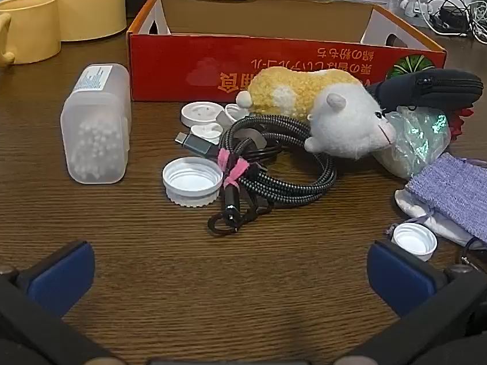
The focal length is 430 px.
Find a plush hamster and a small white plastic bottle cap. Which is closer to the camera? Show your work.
Plush hamster: pixel (277, 89), depth ≈ 35.2 cm
Small white plastic bottle cap: pixel (191, 178), depth ≈ 28.9 cm
Compare the depths: 28.9 < 35.2
Closer: small white plastic bottle cap
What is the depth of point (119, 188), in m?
0.30
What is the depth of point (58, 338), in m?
0.07
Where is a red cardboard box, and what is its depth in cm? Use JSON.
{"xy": [194, 45], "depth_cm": 39.4}
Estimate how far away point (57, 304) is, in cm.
11.0
